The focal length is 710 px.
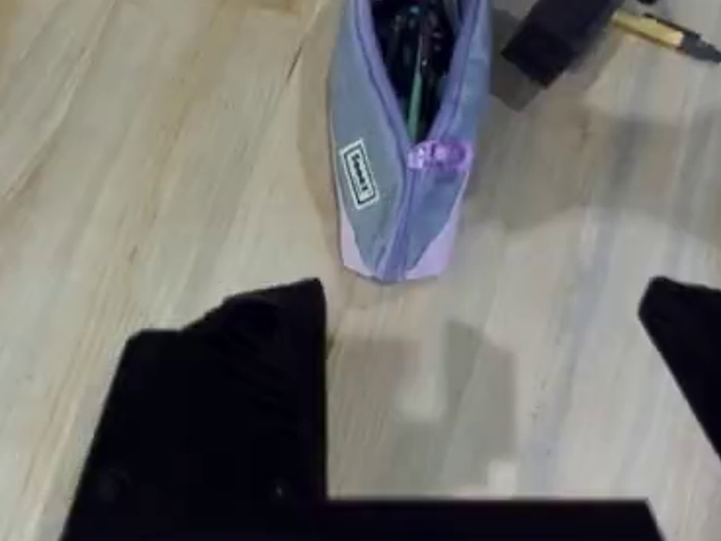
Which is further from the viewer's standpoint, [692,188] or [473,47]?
[692,188]

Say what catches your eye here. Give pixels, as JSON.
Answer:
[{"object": "bag", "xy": [401, 106]}]

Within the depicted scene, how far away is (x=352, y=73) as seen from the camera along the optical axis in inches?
16.63

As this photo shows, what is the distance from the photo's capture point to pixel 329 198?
0.489 m

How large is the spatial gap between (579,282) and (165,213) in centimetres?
28.6

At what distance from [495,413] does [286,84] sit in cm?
26.7

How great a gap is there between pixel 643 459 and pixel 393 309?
7.38 inches

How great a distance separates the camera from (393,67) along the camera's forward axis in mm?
473

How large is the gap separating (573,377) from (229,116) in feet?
0.964

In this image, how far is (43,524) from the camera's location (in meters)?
0.438

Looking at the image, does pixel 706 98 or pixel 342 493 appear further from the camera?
pixel 706 98

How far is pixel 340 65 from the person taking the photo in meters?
0.434

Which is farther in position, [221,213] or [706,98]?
[706,98]

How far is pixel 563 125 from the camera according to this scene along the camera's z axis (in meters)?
0.512

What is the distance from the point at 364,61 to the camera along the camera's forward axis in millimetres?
414

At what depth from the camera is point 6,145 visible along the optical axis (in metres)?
0.478

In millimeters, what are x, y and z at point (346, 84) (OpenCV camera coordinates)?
(-9, -113, 429)

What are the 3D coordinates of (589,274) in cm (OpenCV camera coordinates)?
(15.5, 0.2, 49.4)
